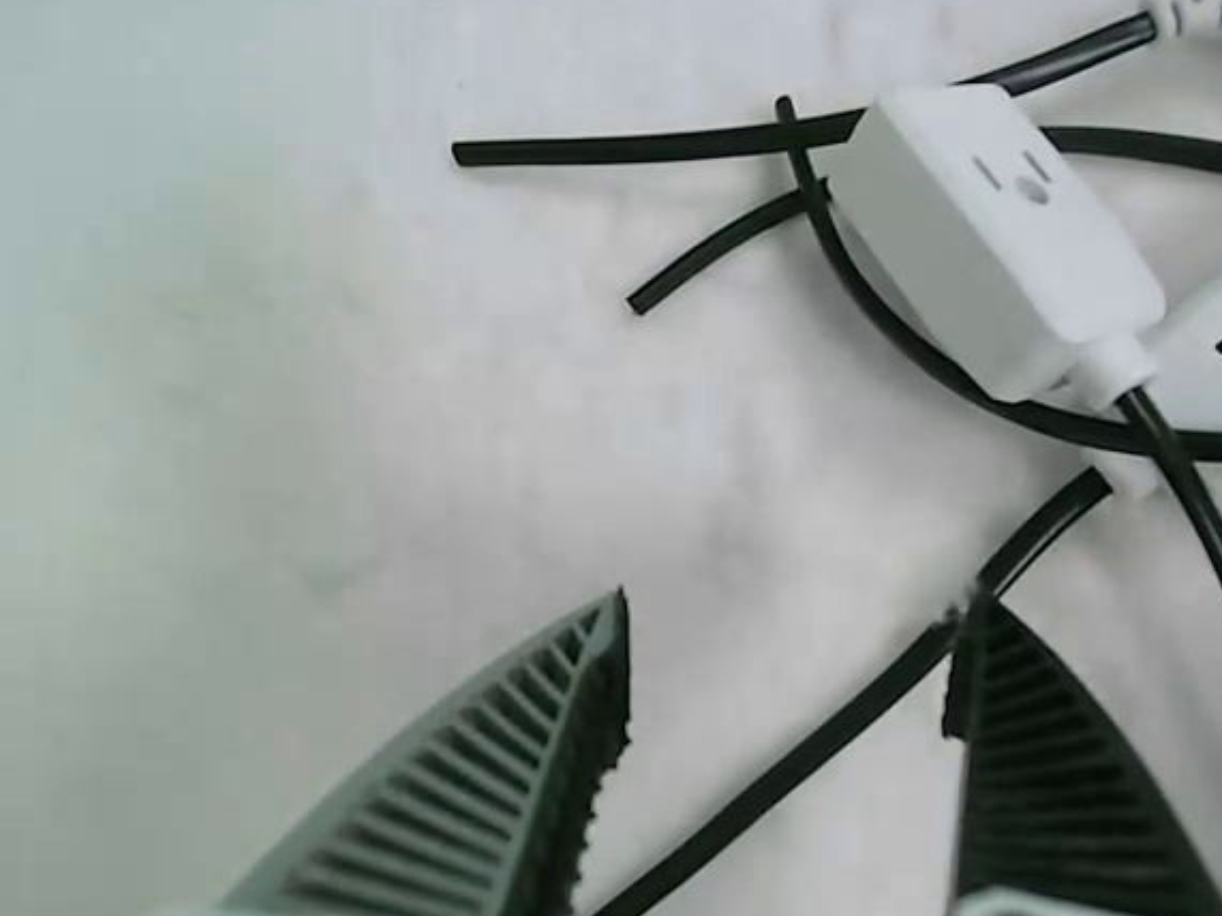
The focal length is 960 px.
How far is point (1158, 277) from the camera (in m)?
0.164
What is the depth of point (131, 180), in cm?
20.2
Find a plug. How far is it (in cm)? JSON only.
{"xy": [1019, 275], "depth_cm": 13.2}
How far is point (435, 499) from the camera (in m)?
0.179
